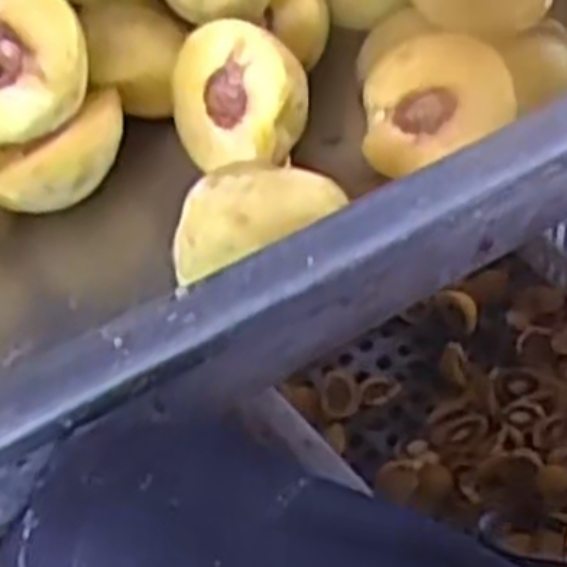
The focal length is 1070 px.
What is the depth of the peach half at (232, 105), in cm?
44.4
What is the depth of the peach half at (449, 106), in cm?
43.2
